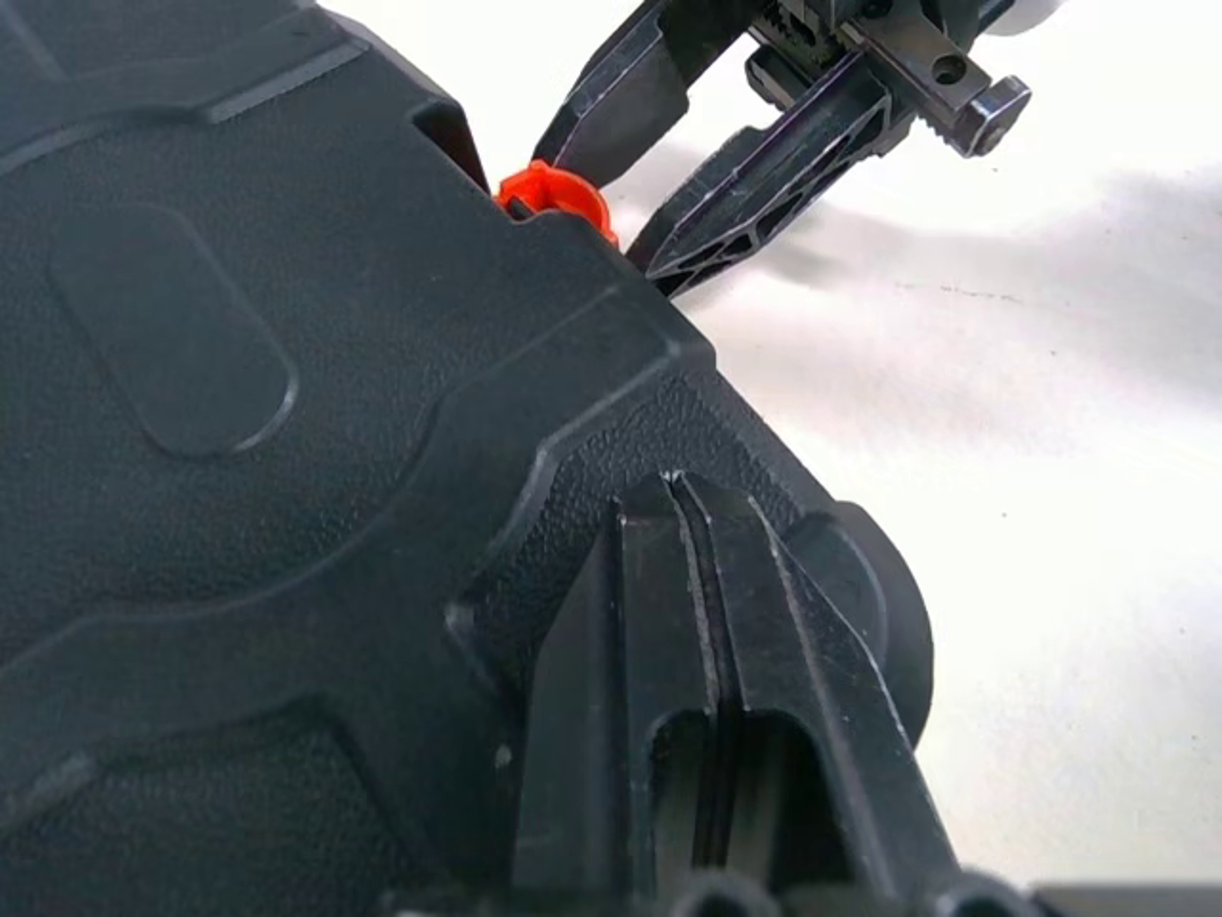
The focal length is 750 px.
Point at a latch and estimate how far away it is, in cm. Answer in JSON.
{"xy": [552, 191], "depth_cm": 15.8}
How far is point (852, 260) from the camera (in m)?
0.20
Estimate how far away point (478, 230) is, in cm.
12.2
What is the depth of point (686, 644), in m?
0.06
